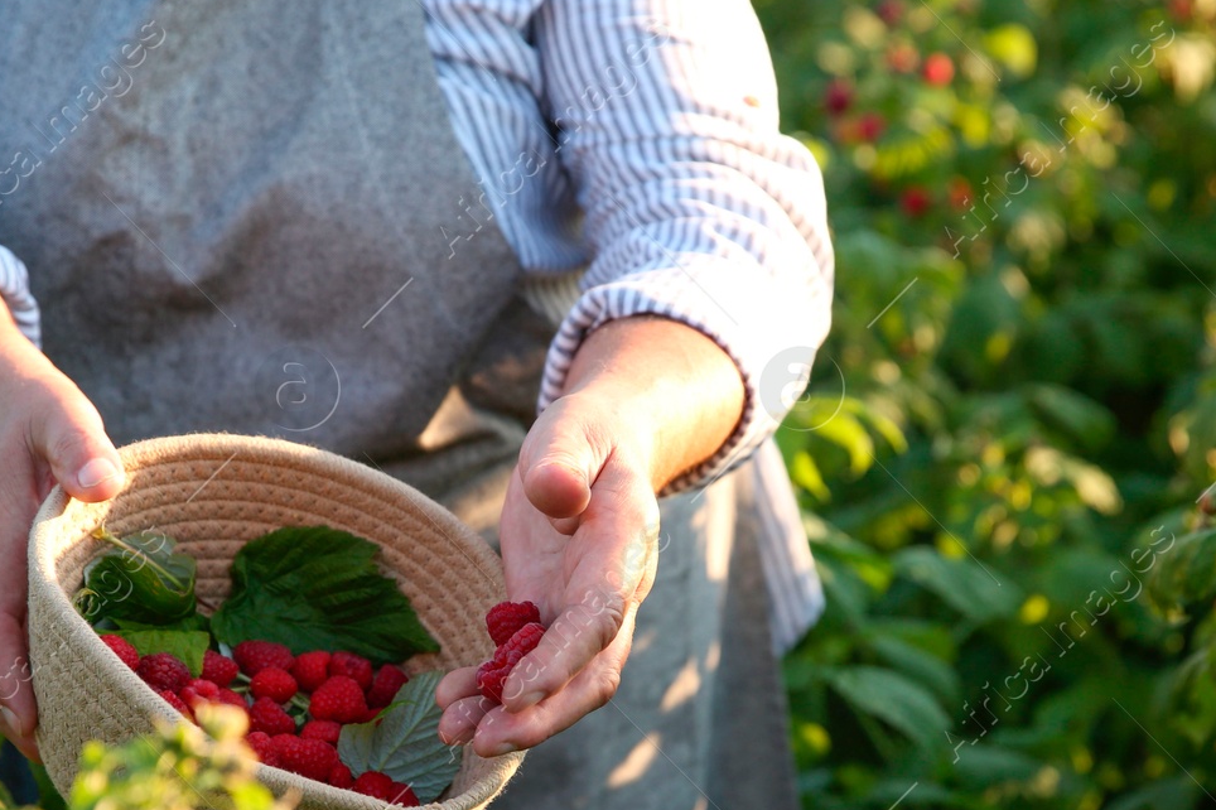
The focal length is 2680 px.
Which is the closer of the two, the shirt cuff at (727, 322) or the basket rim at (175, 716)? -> the basket rim
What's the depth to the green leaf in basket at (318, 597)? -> 124.0 centimetres
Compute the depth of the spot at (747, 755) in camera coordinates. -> 154.0 centimetres
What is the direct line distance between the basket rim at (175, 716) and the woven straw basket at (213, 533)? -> 22.3 centimetres
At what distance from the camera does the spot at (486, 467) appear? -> 137.3 centimetres
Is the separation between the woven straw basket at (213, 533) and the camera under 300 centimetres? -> yes
